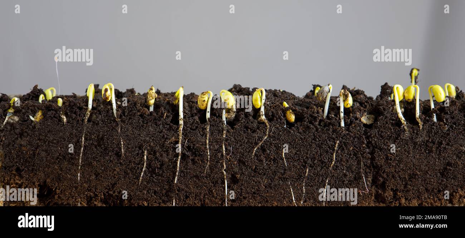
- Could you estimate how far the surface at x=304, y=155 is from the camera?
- 0.465 meters
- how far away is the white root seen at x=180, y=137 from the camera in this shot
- 0.454 meters
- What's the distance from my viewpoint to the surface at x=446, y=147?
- 0.471 meters
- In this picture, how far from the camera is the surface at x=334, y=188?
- 0.470 meters
